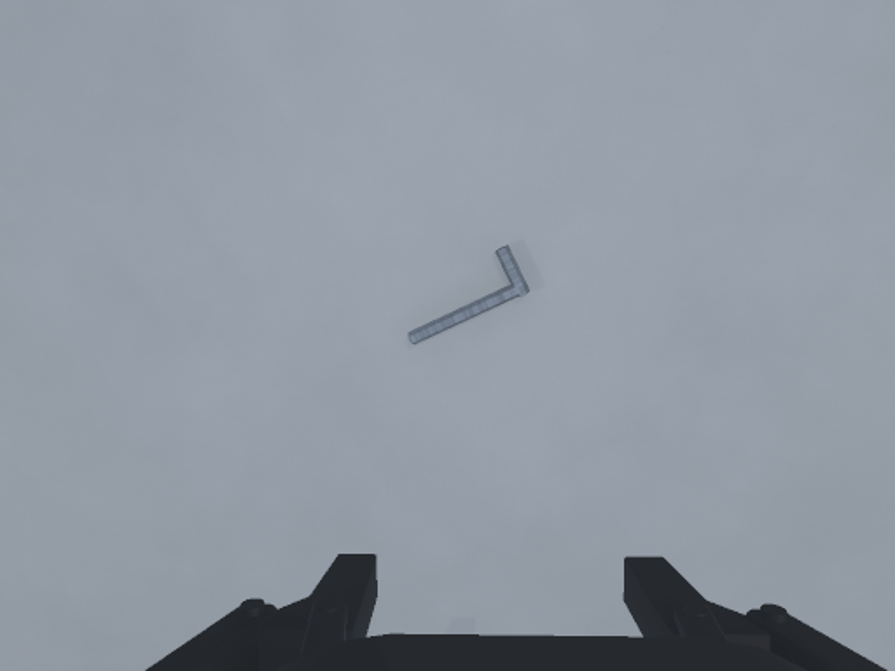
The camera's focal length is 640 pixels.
Please state the horizontal and vertical adjustment that aligns the gripper's axis with the hex key.
Answer:
2mm left, then 66mm up.
Please state the horizontal and vertical adjustment that aligns the gripper's axis with point (649, 271).
Answer:
68mm right, then 80mm up.
Please state the horizontal and vertical adjustment that aligns the gripper's axis with point (173, 4).
Answer:
123mm left, then 185mm up.
